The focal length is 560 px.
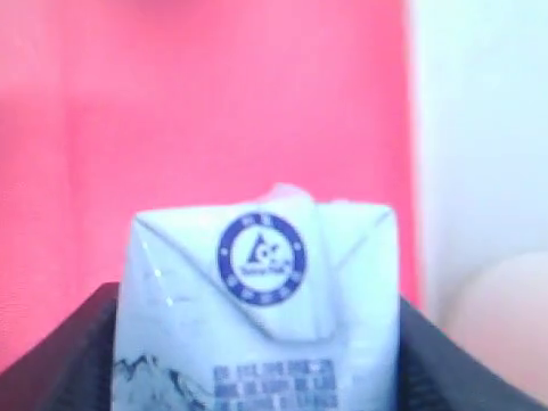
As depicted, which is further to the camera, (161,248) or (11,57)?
(11,57)

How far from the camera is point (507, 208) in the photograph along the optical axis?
0.283 metres

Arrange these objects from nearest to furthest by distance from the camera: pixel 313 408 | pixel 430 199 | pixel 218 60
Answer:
pixel 313 408 < pixel 218 60 < pixel 430 199

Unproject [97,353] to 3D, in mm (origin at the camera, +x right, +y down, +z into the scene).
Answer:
(-30, 25, 95)

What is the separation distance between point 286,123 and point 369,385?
0.165m

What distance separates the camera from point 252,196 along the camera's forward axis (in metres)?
0.238

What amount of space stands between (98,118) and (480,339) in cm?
17.2

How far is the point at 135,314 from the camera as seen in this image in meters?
0.092

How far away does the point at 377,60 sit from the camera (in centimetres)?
25.9

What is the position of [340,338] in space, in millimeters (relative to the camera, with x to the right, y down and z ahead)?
(10, 21, 92)

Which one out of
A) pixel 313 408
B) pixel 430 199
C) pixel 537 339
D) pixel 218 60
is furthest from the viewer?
pixel 430 199

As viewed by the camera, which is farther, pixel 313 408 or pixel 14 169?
pixel 14 169

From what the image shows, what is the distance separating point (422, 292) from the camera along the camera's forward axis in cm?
26.2

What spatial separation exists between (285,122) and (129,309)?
0.163 m

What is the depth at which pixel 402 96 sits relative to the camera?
261mm

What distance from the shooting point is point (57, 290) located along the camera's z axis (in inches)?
8.49

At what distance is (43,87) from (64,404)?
0.167m

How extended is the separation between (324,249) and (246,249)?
0.043 ft

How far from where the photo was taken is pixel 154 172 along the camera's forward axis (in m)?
0.227

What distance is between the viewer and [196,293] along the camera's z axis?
3.55 inches

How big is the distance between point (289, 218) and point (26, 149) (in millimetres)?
158

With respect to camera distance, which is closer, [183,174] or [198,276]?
[198,276]

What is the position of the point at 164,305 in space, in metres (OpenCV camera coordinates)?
(-0.018, 0.016, 0.090)
